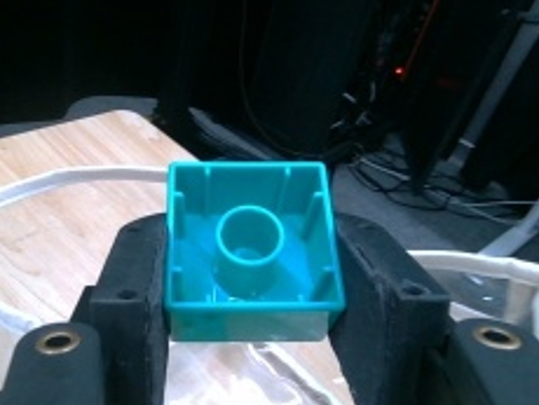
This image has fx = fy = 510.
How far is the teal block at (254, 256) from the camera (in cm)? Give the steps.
True span ≈ 3.5 cm
Opposite edges: (254, 162), (254, 340)
Span in the image = 340 − 162 = 178 px
Distance = focal length × true span / span in the image = 510 × 3.5 / 178 = 10.0 cm
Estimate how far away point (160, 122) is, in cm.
175.8
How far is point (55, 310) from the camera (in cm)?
40.2
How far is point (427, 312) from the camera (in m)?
0.070
